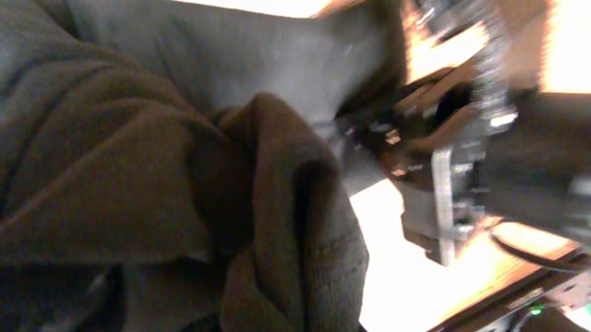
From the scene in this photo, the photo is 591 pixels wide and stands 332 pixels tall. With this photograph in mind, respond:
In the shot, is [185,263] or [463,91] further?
[463,91]

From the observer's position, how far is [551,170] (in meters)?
0.103

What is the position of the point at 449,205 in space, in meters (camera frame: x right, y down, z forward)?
(0.061, 0.016, 0.120)

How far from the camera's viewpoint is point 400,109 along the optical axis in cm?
14.6

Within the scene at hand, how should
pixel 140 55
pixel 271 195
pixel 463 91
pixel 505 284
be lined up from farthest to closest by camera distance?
1. pixel 505 284
2. pixel 140 55
3. pixel 463 91
4. pixel 271 195

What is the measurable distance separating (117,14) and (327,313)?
7.56 inches

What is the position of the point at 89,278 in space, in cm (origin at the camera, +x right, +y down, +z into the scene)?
(-6.5, 3.5, 9.3)

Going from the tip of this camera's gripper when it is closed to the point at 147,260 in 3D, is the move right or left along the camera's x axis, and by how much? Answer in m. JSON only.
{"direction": "left", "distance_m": 0.047}

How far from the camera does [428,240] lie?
0.441ft

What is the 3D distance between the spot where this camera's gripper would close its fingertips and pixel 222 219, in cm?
2.9

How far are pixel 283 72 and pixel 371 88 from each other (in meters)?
0.066

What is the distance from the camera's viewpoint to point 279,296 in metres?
0.070

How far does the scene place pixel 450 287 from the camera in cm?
34.2

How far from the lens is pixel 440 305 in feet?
1.150

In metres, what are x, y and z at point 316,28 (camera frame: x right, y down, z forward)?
(0.013, -0.092, 0.198)

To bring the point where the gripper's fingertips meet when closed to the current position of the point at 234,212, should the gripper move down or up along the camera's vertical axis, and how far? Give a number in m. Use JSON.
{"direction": "up", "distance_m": 0.018}

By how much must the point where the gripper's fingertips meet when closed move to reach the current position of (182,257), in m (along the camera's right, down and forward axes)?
(-0.036, -0.004, 0.002)

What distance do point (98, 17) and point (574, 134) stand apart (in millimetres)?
228

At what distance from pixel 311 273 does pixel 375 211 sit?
8.30 inches

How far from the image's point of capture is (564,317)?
354 mm

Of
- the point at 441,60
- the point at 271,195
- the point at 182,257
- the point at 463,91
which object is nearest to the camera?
the point at 271,195

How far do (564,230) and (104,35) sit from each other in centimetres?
23.8

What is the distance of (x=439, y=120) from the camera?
0.135 meters

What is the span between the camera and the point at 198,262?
0.098m

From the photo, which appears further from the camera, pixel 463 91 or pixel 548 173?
pixel 463 91

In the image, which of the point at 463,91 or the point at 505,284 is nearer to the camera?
the point at 463,91

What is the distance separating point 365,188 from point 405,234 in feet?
0.310
